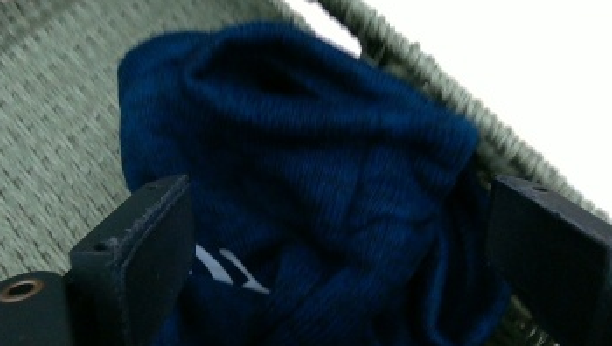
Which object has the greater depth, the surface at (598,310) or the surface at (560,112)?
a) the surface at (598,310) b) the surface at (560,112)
b
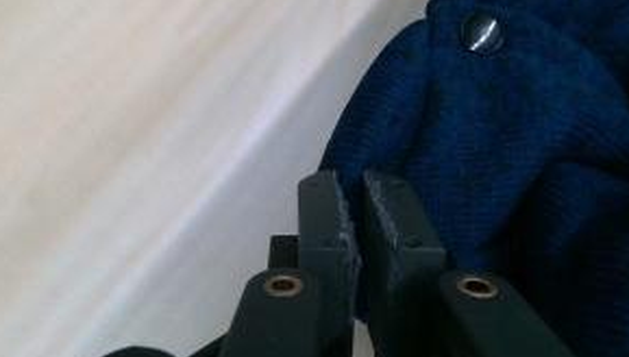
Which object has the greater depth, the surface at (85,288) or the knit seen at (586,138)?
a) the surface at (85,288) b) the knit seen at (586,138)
a
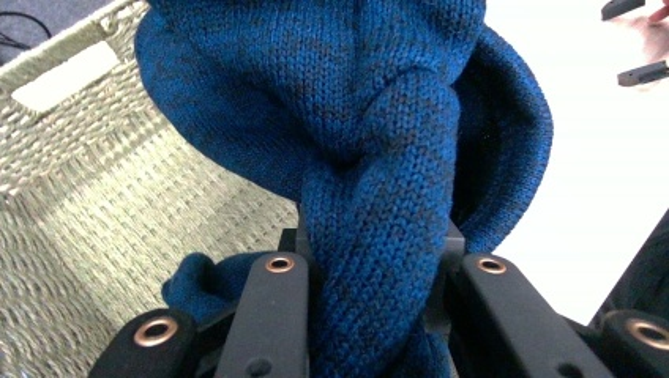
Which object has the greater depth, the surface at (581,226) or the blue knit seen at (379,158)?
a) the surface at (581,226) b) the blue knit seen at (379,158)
a
